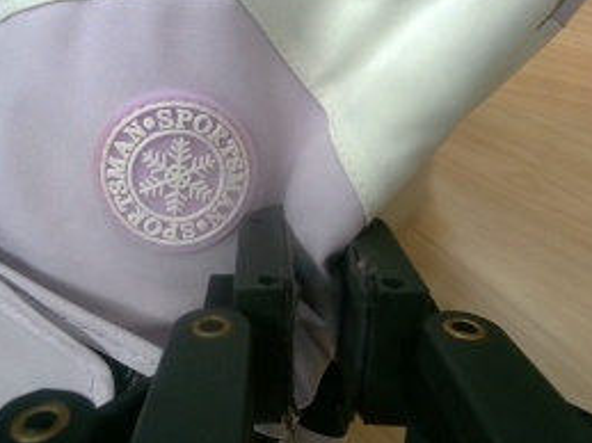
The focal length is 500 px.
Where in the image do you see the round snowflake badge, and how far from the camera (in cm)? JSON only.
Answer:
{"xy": [172, 170], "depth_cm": 8.8}

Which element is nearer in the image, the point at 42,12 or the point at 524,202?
the point at 42,12

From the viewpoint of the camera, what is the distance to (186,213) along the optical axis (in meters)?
0.091

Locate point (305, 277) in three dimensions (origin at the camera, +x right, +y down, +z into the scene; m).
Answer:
(0.002, 0.011, 0.098)

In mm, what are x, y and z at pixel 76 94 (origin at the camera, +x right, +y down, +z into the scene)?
(-38, -22, 83)

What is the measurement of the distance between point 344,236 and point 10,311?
0.062 meters

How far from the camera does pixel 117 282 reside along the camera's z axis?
9.3 centimetres

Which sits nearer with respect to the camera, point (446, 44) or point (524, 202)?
point (446, 44)

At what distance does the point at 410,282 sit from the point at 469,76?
1.39 inches

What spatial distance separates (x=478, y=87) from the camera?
87 millimetres

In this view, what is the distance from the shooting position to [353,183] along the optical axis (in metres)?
0.091

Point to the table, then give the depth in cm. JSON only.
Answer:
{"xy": [577, 204], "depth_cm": 27.3}

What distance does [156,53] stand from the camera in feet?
0.270

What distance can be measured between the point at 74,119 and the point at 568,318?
240 mm

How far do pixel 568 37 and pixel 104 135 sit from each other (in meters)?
0.341

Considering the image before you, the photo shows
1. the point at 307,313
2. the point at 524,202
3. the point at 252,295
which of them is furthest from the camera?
the point at 524,202

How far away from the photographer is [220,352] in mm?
64

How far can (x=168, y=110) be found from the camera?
84mm

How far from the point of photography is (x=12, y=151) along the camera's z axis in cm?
8.4
